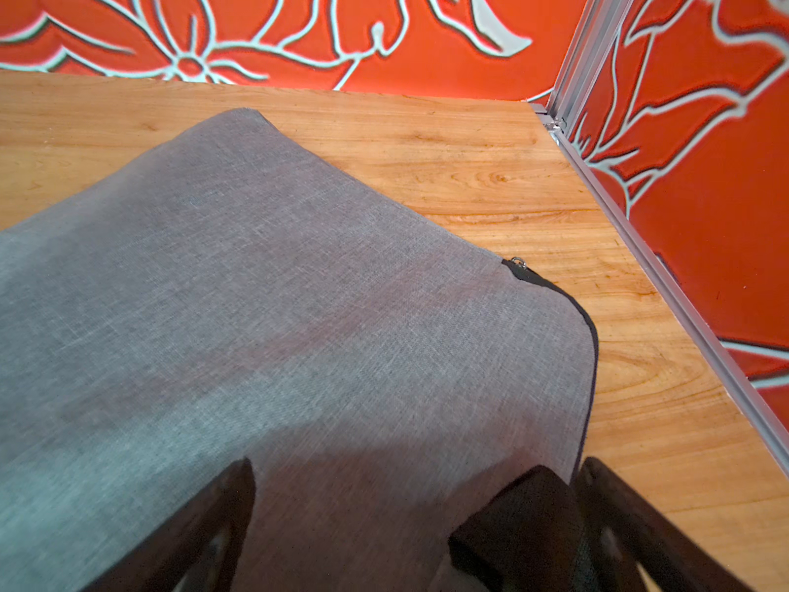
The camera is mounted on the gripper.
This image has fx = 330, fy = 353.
Q: Can you tell me the distance from the gripper's fingers to the grey laptop bag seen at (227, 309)?
A: Around 10.6 centimeters to the grey laptop bag.
